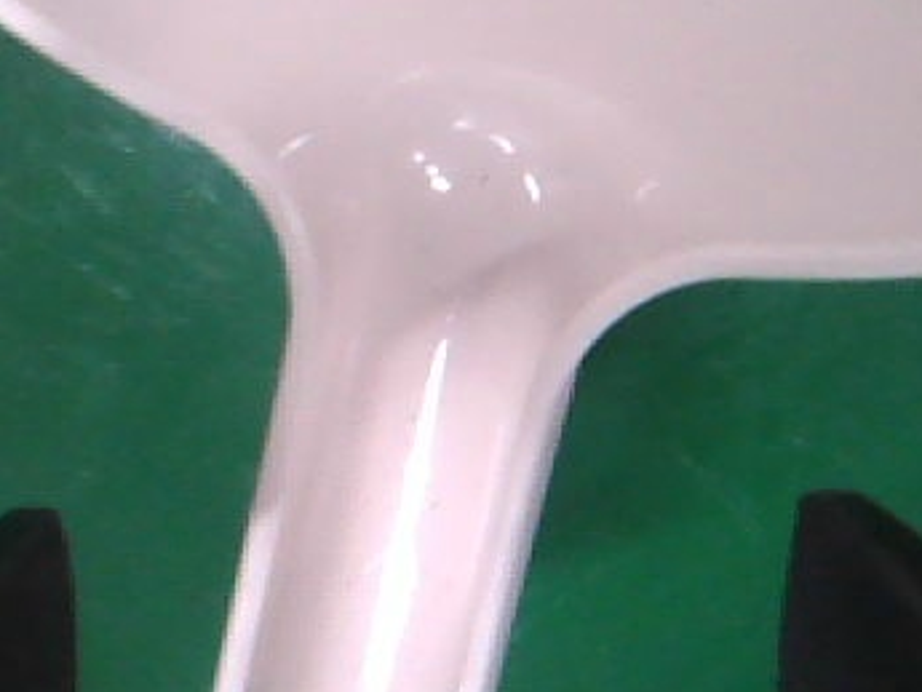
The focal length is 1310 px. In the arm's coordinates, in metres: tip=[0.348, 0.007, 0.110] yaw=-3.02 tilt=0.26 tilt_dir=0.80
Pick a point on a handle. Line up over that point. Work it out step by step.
Handle: at (391, 559)
Where the gripper would land: (465, 469)
Gap right in the image ≈ -0.008 m
Gap up in the image ≈ -0.012 m
Image right, in the arm's axes = (cos(yaw), sin(yaw)) = (cos(-3.02), sin(-3.02)) = (-0.993, -0.121)
Image up, in the arm's axes = (-sin(yaw), cos(yaw)) = (0.121, -0.993)
Move = gap right * image right + gap up * image up = -0.008 * (-0.993, -0.121) + (-0.012) * (0.121, -0.993) = (0.006, 0.013) m
Target = tip + move = (0.348, 0.007) + (0.006, 0.013) = (0.354, 0.020) m
Distance to move = sqrt(0.006^2 + 0.013^2) = 0.014 m
Lined up before the move (within 0.02 m)? 0.014 < 0.02, so yes
